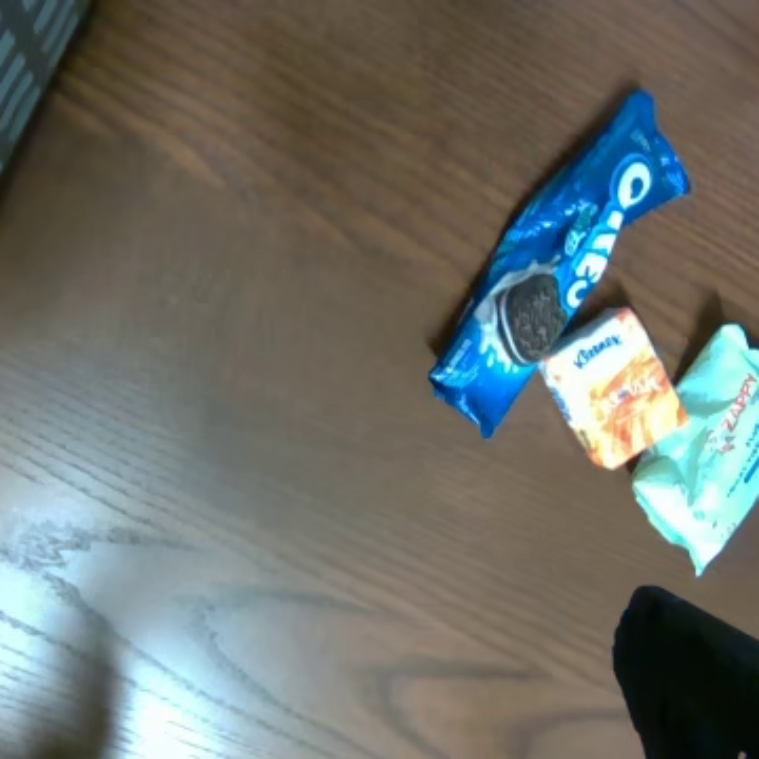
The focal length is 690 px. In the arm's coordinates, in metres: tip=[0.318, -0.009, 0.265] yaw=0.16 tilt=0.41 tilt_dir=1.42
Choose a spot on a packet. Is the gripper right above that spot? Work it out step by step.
Packet: pixel (627, 176)
Going straight down, the gripper lands at: (215, 410)
Offset right in the picture ≈ 0.203 m
Offset up in the picture ≈ 0.122 m
Picture right, in the arm's axes = (cos(yaw), sin(yaw)) = (cos(0.16), sin(0.16)) = (0.987, 0.159)
Picture up, in the arm's axes = (-sin(yaw), cos(yaw)) = (-0.159, 0.987)
Move = offset right · picture right + offset up · picture up = 0.203 · (0.987, 0.159) + 0.122 · (-0.159, 0.987) = (0.181, 0.153) m
Target = tip + move = (0.318, -0.009) + (0.181, 0.153) = (0.499, 0.144) m
Distance to move = √(0.181² + 0.153²) = 0.237 m
Lined up (within 0.02 m)? 0.237 ≥ 0.02, so no
